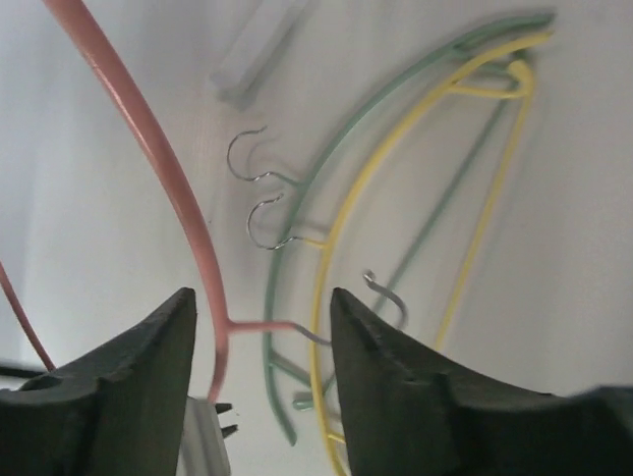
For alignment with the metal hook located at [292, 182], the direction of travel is right.
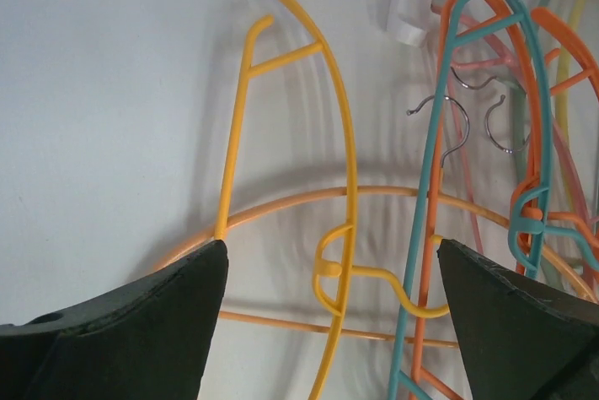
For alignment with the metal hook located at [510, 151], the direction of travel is right.
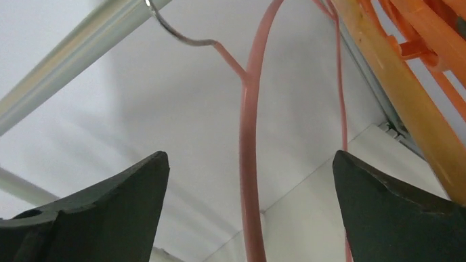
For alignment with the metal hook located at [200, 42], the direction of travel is left.
